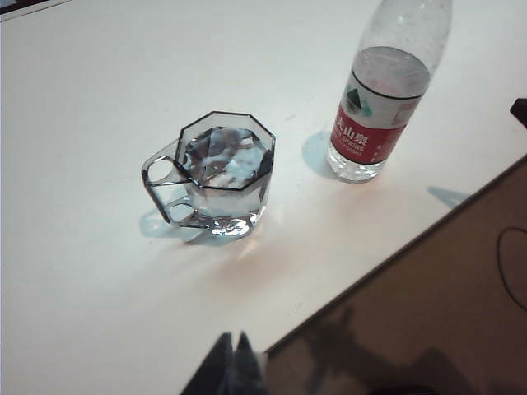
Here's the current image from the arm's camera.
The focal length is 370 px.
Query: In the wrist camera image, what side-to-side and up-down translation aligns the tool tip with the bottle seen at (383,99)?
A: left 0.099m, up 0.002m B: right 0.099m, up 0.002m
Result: B
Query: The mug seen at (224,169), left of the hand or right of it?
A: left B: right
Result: A
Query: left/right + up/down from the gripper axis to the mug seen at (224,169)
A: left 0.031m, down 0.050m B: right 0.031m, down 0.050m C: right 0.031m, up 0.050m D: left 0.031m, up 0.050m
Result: A
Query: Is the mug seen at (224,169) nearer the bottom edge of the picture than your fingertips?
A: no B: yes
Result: A
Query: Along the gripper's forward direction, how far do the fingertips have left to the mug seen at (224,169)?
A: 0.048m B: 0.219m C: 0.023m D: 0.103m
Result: B
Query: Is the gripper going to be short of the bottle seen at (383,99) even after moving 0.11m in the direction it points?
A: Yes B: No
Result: A
